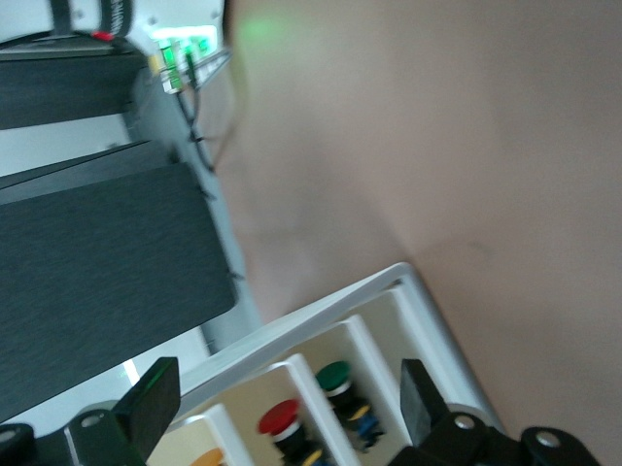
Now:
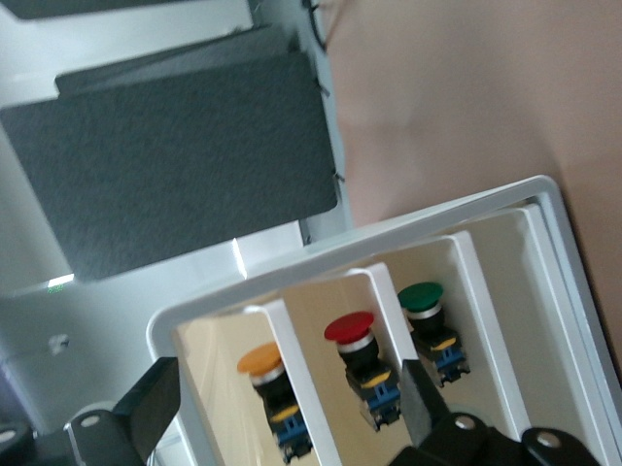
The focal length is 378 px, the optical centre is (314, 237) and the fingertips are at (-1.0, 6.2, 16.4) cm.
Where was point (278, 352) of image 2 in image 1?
[222, 455]
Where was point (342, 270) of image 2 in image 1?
[266, 366]
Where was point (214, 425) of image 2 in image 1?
out of view
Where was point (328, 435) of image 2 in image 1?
out of view
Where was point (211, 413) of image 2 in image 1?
out of view
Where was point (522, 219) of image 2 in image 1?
[394, 297]
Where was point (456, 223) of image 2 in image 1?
[348, 309]
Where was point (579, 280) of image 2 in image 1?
[444, 336]
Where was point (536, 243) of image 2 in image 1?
[408, 313]
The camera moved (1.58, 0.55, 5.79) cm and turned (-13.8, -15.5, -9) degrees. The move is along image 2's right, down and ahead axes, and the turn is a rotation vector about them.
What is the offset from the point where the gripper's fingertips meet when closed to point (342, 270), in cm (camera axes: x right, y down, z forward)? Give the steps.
Match in image 1: (266, 366)
Lens distortion: small
Corrected for the turn = (266, 366) rotated by (13.8, 15.5, 9) degrees = (357, 269)
Shift in x = 357 - 342 = 15 px
Pixels from centre = 357 - 314 = 43 px
Depth = (focal length * move right - pixels from centre * move ahead) / shift = (378 * 1.58 - 43 * 5.79) / 15 = (597.24 - 248.97) / 15 = 348.27 / 15 = 23.2 cm
Right of the camera = (x - centre x) * depth / focal length = (342 - 314) * 23.2 / 378 = 1.7 cm
Down from the camera = (y - centre y) * depth / focal length = (270 - 237) * 23.2 / 378 = 2.0 cm
Offset = (right, down, depth) - fingertips = (1.7, 2.0, 23.2) - (-1.0, 6.2, 16.4) = (2.7, -4.2, 6.8) cm
Between the fingers? no
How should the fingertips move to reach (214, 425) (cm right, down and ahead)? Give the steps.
Match in image 1: out of view, so can't triangulate
Depth by eye: about 22.2 cm
Right of the camera: about -5.9 cm
Down from the camera: about 11.2 cm
Offset = (right, down, depth) - fingertips = (-5.9, 11.2, 22.2) - (-1.0, 6.2, 16.4) = (-4.9, 5.0, 5.8) cm
Between the fingers? no
